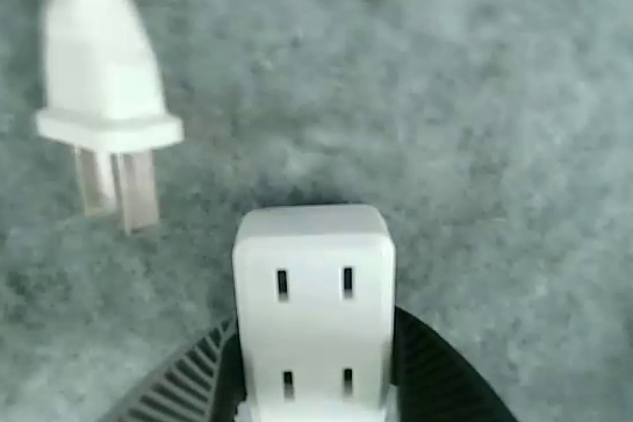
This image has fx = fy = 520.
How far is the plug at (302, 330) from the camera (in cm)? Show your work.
Real size ≈ 3.0 cm
Edge pixels: (239, 330), (391, 330)
Size in the image = 391 - 239 = 152 px
Distance = focal length * real size / size in the image = 520 * 3.0 / 152 = 10.3 cm
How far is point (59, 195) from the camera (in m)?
0.11
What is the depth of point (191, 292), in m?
0.12
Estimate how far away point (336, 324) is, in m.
0.10
